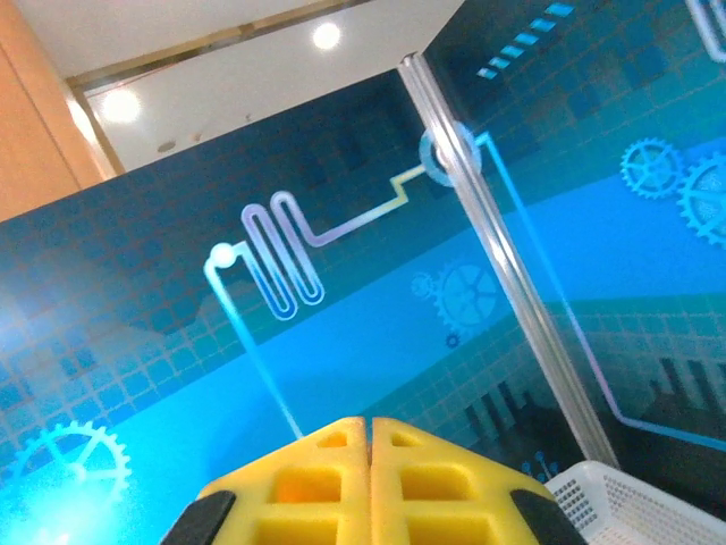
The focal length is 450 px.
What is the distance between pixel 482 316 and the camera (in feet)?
2.838

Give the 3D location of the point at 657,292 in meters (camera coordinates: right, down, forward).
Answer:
(0.427, 0.022, 0.641)

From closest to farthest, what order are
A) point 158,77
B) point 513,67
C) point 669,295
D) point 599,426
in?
point 669,295, point 513,67, point 599,426, point 158,77

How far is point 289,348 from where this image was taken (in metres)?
0.746

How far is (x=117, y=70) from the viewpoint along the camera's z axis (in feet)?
7.675

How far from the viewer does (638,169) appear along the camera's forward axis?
582 mm

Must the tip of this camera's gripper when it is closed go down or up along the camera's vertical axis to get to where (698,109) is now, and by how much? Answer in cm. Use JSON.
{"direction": "up", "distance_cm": 22.2}

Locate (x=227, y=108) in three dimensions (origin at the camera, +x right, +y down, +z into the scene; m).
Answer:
(-0.779, -0.958, 2.512)

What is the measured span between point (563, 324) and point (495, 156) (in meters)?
0.344

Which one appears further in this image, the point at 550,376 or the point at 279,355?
the point at 550,376

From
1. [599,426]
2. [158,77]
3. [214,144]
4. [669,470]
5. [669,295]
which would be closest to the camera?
[669,295]

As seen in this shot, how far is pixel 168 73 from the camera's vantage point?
2414 mm

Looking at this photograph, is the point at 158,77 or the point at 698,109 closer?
the point at 698,109

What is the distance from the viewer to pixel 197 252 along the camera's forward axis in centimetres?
71.3

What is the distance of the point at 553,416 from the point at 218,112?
92.14 inches

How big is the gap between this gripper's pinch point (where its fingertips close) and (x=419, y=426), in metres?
0.758

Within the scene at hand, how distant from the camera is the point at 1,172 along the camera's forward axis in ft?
4.666

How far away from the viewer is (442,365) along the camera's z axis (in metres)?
0.831

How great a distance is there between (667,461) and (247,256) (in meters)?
0.815

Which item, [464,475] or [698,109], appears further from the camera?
[698,109]

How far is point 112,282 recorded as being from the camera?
67.2cm

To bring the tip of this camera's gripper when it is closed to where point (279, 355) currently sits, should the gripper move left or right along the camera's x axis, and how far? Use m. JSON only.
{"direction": "left", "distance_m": 0.143}

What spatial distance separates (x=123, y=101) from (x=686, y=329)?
103.90 inches

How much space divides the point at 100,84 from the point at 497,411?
253.3 centimetres

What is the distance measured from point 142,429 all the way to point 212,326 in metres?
0.184

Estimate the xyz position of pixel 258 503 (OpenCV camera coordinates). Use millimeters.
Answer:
(-15, 31, 61)

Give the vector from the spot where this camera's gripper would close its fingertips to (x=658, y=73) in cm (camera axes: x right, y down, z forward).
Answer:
(33.9, -27.1, 41.6)
